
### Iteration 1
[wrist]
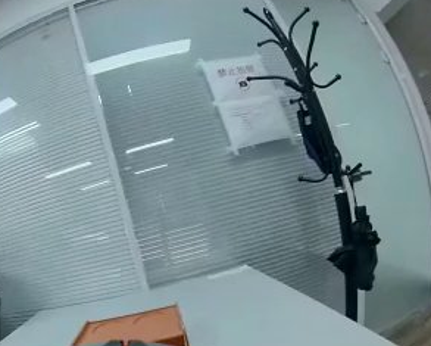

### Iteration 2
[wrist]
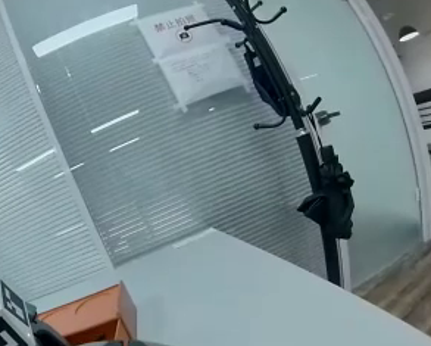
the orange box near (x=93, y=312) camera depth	12.1 inches
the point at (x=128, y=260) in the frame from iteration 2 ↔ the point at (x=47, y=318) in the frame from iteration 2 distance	20.1 inches
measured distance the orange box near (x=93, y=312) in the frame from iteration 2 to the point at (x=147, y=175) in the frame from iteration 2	24.6 inches
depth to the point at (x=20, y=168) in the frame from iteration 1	31.6 inches
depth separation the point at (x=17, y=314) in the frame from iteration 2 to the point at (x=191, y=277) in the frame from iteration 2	14.8 inches
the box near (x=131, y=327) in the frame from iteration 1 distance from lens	15.1 inches
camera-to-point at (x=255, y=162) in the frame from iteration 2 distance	40.6 inches
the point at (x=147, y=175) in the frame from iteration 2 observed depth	34.6 inches
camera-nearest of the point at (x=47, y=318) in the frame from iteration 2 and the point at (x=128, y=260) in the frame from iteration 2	the point at (x=47, y=318) in the frame from iteration 2
